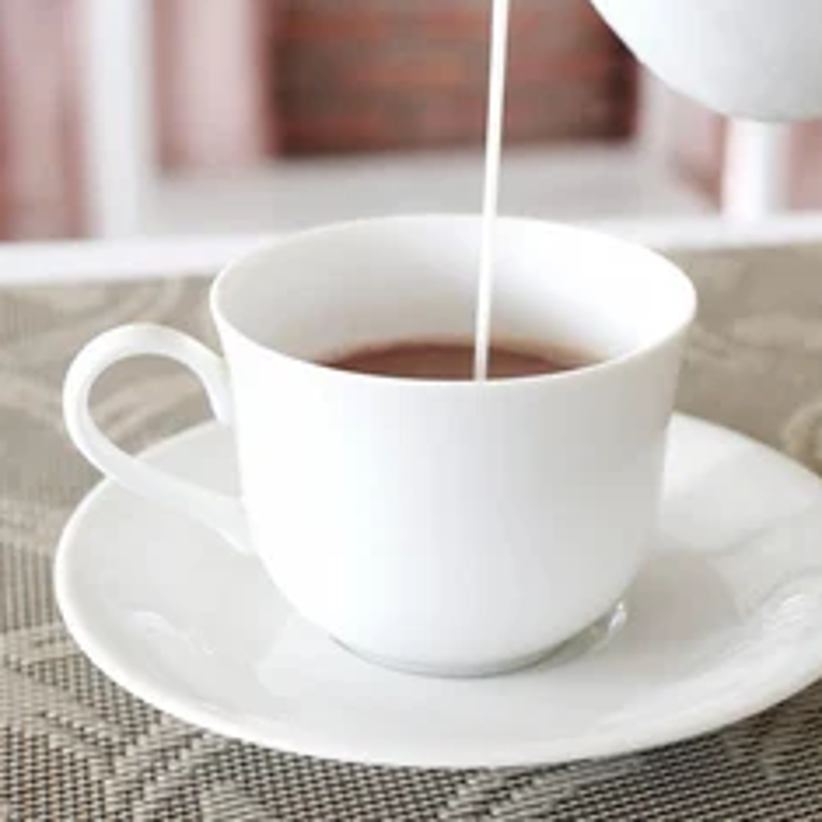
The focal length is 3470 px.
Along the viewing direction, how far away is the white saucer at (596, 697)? 601 mm
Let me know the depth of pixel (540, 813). 584 mm
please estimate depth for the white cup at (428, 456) 592 mm
